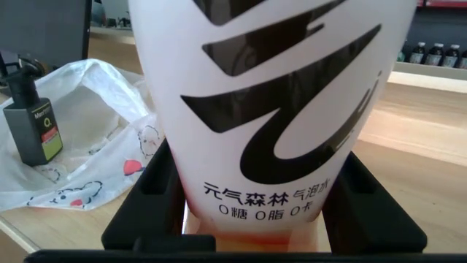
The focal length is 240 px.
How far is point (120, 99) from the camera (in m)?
0.444
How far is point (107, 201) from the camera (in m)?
0.327
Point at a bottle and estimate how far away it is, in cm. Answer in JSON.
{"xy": [30, 117], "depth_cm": 35.0}
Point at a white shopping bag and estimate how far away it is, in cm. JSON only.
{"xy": [111, 130], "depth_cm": 49.8}
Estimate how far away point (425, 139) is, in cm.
46.8
